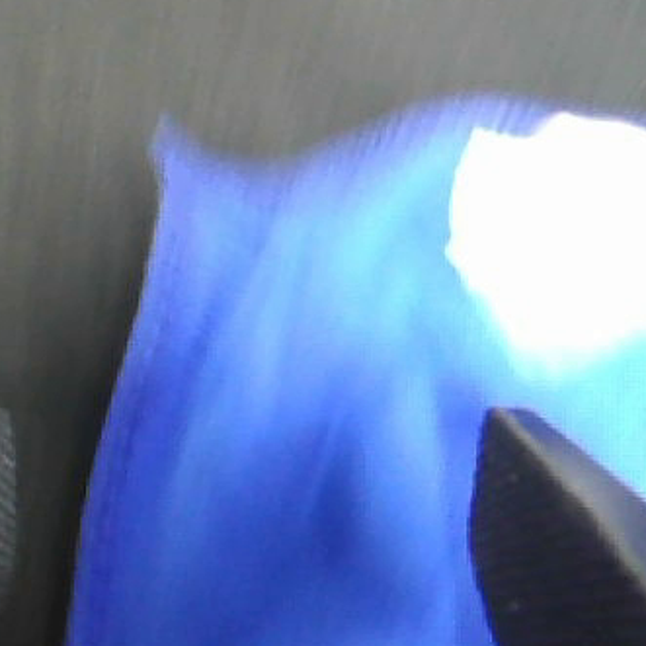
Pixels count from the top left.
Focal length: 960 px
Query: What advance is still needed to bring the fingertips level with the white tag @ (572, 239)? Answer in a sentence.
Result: Ignoring sideways offset, the white tag @ (572, 239) is ahead of the fingertips along the tool axis by 4.6 cm.
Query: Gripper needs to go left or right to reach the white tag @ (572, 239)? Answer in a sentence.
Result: Horizontally, the white tag @ (572, 239) is offset from the gripper to the right.
